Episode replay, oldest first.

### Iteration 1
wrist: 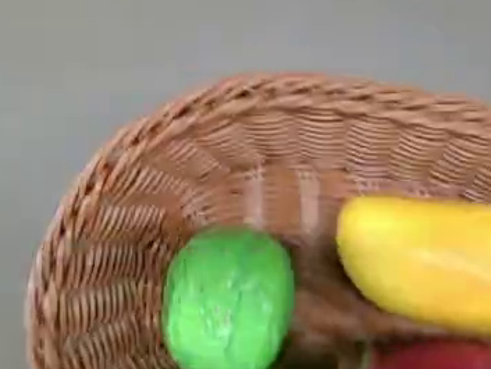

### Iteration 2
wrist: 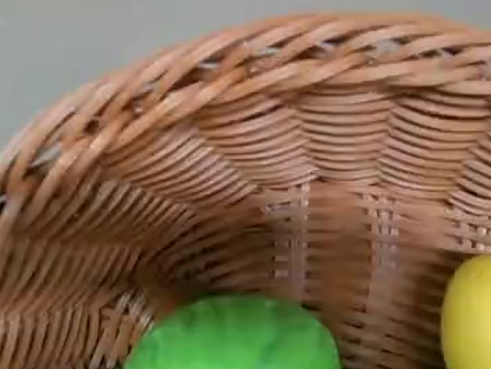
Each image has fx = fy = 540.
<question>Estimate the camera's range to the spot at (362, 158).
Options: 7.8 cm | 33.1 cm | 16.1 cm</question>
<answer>16.1 cm</answer>
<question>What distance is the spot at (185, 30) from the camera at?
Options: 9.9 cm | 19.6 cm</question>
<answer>19.6 cm</answer>
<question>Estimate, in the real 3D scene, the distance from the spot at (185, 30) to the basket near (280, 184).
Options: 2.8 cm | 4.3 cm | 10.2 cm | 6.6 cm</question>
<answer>6.6 cm</answer>
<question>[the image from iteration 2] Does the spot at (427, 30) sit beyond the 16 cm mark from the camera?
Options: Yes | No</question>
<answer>No</answer>
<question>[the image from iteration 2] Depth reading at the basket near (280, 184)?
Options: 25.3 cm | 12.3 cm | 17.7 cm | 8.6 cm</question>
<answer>17.7 cm</answer>
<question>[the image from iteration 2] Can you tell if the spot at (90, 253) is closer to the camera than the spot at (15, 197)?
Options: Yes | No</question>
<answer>No</answer>
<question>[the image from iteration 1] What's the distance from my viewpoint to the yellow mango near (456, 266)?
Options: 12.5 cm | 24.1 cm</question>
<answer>24.1 cm</answer>
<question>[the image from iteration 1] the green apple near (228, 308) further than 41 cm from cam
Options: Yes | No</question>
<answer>No</answer>
